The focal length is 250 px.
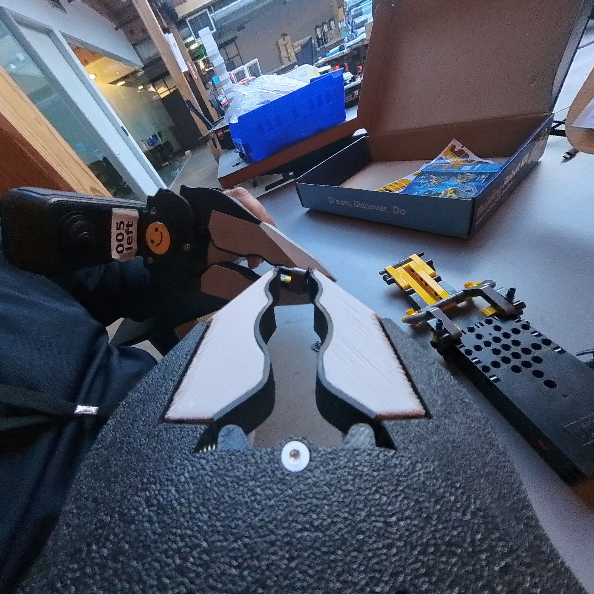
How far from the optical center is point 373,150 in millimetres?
575

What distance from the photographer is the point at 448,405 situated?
0.066 meters

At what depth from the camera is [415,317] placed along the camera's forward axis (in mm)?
231

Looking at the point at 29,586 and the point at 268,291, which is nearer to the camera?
the point at 29,586

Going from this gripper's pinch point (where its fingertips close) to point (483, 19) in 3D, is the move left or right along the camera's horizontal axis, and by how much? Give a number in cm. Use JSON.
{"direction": "right", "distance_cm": 28.9}

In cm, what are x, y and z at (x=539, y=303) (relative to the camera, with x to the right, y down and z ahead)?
(22.3, 0.6, 22.9)

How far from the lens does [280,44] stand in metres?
4.988

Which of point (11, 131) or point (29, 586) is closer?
point (29, 586)

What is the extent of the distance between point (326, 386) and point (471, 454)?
0.117 feet

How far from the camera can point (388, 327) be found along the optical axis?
0.092m

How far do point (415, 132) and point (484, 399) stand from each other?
20.08 inches

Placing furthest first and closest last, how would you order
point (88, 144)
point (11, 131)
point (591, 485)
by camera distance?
1. point (88, 144)
2. point (11, 131)
3. point (591, 485)

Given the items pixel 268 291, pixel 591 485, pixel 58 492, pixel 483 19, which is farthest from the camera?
pixel 483 19

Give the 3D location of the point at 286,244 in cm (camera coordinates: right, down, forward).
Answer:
(-0.8, -3.6, 17.3)

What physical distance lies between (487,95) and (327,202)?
295 millimetres

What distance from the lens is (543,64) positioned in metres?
0.342

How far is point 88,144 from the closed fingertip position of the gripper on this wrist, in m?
5.148

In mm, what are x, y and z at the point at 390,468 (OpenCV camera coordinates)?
(19, 34, 50)

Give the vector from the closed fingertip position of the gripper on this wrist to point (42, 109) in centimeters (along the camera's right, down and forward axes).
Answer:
(-331.6, -242.8, 309.1)

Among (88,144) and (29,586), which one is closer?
(29,586)

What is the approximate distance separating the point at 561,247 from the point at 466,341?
17.6 cm

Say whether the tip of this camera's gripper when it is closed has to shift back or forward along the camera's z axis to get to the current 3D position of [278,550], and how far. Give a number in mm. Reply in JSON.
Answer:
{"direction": "back", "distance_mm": 113}

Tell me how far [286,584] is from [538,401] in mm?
202

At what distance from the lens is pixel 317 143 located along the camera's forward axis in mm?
658

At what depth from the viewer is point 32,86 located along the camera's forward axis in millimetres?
3117

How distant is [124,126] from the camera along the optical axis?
4.502m

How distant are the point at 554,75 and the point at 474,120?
9.6cm
